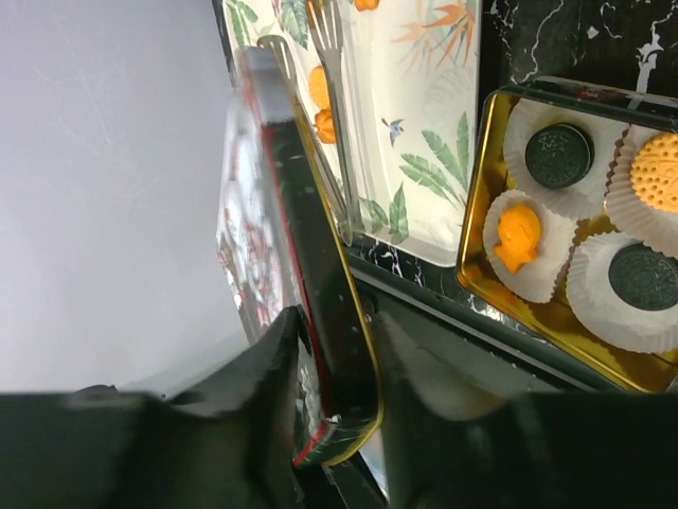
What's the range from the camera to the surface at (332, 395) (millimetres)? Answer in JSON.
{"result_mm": 107}
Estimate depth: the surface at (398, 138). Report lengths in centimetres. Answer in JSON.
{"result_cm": 42.6}
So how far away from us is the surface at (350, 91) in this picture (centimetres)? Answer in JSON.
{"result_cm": 45.6}
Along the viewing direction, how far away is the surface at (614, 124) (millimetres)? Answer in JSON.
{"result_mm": 257}
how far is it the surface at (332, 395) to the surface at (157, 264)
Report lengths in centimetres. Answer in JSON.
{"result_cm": 76.5}
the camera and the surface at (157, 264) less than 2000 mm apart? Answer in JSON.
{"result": true}
